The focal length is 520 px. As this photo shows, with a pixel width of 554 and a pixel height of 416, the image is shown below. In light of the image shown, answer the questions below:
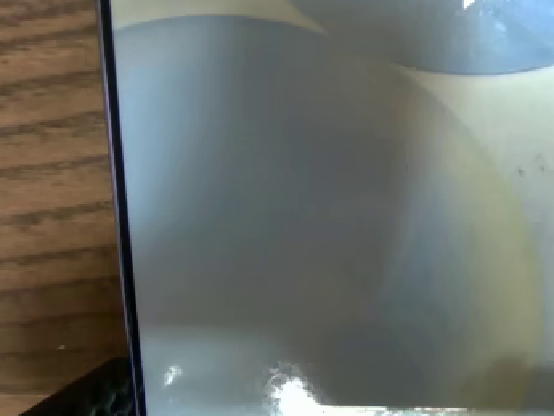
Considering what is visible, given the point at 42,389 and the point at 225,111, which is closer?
the point at 225,111

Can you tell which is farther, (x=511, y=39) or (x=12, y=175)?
(x=12, y=175)

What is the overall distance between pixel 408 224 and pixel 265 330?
29mm

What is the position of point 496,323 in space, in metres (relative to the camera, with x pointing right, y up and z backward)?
(0.035, -0.018, -0.079)

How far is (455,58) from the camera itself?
6.9cm

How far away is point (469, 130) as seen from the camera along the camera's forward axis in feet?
0.235

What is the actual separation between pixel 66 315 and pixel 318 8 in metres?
0.070

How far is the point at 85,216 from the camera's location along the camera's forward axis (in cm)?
9.3

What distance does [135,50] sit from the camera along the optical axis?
0.076 meters

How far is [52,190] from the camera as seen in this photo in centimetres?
9.3

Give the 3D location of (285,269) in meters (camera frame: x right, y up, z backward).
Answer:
(0.002, -0.009, -0.082)

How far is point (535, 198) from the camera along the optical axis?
0.239ft

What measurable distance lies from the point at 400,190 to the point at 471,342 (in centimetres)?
2.8

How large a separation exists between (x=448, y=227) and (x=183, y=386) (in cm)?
5.1

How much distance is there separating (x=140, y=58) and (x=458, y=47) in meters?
0.044

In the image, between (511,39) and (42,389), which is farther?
(42,389)

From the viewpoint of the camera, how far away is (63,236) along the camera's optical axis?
9.5 cm

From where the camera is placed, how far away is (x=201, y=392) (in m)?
0.089

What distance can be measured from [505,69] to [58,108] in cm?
6.9

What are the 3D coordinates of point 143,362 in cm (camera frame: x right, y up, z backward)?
(-2.2, -2.6, -9.0)

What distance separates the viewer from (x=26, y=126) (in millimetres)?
90
